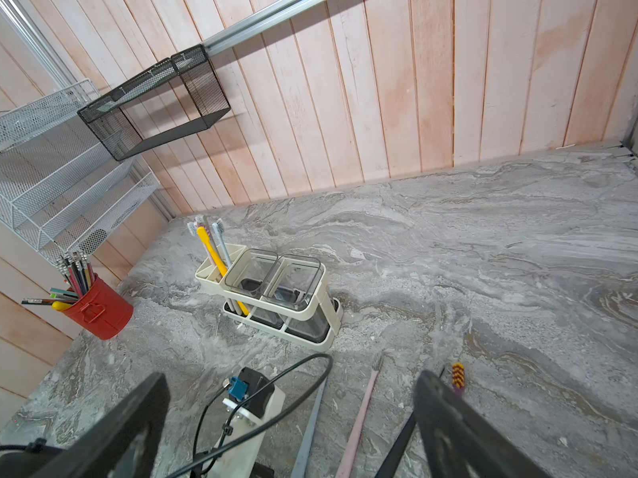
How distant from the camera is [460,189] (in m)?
0.57

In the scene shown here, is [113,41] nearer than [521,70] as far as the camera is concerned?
No

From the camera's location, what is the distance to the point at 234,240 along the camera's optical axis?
703 millimetres

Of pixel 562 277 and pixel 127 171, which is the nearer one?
pixel 562 277

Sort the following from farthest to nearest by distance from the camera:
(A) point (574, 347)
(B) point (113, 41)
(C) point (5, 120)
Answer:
1. (B) point (113, 41)
2. (C) point (5, 120)
3. (A) point (574, 347)

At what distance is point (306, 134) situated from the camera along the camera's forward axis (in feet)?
2.18

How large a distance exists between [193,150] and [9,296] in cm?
54.6

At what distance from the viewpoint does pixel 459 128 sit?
1.921 feet

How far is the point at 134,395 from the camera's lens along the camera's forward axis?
7.5 cm

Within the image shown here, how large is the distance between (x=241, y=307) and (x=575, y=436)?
1.413ft

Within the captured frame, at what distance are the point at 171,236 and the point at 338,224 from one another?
58.2cm

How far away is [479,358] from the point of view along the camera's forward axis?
0.35 m

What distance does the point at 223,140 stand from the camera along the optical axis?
2.391 feet

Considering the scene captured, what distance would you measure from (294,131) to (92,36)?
1.799ft

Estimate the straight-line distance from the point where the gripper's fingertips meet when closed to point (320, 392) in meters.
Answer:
0.32

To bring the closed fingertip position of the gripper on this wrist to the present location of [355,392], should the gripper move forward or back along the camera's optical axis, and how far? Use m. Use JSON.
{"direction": "forward", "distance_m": 0.268}

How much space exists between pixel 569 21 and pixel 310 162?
50.5 centimetres

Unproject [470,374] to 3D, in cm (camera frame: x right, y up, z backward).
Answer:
(17.9, -15.2, -34.2)

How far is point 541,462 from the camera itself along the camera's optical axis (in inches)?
10.97

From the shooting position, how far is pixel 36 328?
58.0cm

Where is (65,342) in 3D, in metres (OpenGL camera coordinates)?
(-0.656, -0.252, -0.631)

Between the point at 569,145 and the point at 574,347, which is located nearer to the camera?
the point at 574,347

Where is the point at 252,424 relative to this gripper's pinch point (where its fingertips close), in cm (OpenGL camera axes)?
(-5.2, -10.8, -14.5)

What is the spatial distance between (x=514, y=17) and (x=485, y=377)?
520mm

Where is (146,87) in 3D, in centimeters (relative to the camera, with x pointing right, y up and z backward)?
(-36.4, 29.7, -52.5)

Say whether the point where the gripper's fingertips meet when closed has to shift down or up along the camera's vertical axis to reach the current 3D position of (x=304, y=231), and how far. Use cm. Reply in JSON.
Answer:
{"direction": "up", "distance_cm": 6.6}

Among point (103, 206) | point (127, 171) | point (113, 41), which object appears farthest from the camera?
point (127, 171)
